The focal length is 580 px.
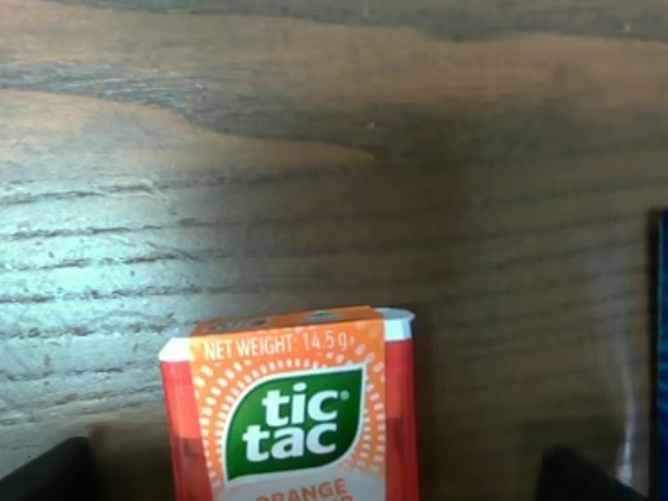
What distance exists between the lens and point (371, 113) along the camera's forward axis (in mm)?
106

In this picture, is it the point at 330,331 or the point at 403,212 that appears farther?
the point at 403,212

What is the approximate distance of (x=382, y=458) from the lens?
0.284 feet

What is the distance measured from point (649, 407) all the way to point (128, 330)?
99 millimetres

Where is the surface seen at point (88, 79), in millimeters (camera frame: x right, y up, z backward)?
(-42, 29, -98)

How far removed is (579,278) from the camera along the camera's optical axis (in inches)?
4.42

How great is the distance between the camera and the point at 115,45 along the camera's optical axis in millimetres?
99

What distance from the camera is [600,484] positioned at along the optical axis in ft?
0.266

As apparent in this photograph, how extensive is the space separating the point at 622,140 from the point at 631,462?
62 mm

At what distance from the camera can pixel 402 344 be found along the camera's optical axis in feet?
0.288

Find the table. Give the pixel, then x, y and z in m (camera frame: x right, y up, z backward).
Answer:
[280,122], at (-0.010, 0.023, -0.104)

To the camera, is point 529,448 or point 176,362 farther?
point 529,448

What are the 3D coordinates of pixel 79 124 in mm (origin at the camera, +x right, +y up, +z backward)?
(-44, 22, -98)

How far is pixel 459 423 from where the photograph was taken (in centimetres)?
10.8

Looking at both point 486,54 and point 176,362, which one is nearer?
point 176,362

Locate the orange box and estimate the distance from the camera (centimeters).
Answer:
(289, 453), 8.4 centimeters

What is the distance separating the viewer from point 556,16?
112 mm

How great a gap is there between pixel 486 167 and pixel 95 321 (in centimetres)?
7.5

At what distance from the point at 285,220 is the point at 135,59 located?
0.038 m
